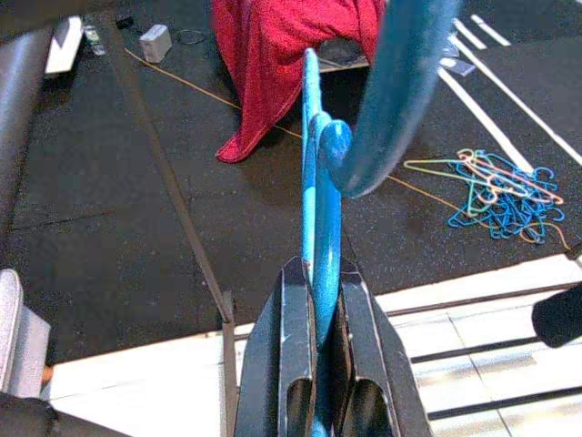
3D dist the point at (421, 264) to the point at (368, 331) = 996 millimetres
deeper of the point at (145, 330) and the point at (557, 138) = The point at (557, 138)
the point at (421, 264) observed depth = 1007 millimetres
greater camera distance (the point at (368, 331), the point at (472, 152)) = The point at (472, 152)
camera range to the point at (270, 325) = 76 millimetres
the point at (408, 176) depth from viewpoint = 1200 millimetres
range the point at (557, 138) to the point at (145, 330) = 1480 millimetres
